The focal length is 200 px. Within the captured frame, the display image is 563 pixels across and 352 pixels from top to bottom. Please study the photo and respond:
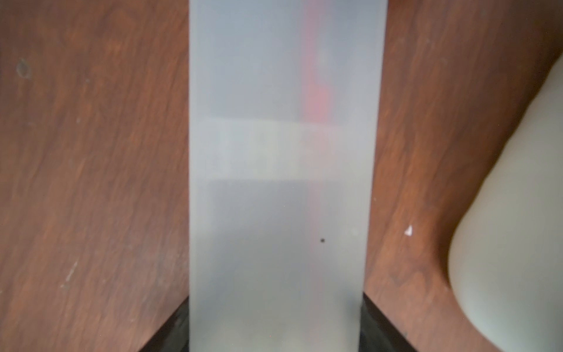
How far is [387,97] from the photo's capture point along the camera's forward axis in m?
0.100

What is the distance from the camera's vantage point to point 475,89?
0.106 meters

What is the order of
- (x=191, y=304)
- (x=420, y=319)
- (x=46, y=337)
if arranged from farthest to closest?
1. (x=420, y=319)
2. (x=46, y=337)
3. (x=191, y=304)

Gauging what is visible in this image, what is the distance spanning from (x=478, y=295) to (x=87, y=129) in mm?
185

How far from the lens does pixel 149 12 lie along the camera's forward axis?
0.276 feet

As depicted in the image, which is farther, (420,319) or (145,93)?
(420,319)

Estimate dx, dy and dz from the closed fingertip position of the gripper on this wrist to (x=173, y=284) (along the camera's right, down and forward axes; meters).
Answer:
(-0.050, -0.004, 0.000)

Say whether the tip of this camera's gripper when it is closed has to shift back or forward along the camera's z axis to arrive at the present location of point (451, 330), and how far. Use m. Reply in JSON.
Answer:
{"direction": "forward", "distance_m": 0.024}

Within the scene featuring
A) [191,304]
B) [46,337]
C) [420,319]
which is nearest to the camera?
[191,304]

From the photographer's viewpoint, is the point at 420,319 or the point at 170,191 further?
the point at 420,319

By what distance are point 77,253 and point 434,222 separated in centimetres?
17.9

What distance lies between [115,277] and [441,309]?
6.96 inches

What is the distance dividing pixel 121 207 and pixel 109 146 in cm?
2.6

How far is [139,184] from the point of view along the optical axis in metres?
0.090

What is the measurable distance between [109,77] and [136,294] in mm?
93

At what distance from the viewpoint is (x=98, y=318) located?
0.305ft

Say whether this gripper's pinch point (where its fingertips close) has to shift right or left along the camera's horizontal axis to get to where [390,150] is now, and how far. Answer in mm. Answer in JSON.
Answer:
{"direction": "right", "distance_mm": 59}

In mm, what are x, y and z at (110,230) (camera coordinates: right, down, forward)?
(-76, 21, 90)

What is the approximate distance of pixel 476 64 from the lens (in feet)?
0.344

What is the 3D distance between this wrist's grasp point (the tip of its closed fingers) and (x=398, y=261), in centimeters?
6.8

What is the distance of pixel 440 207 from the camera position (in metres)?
0.108

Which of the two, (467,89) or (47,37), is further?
(467,89)

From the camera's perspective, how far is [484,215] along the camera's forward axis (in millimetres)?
95

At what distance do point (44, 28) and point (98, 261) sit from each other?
0.309 feet

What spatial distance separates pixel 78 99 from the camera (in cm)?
8.4

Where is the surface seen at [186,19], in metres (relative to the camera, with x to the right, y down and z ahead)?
(-0.040, -0.067, 0.087)

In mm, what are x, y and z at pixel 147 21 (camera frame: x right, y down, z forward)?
(-56, -64, 84)
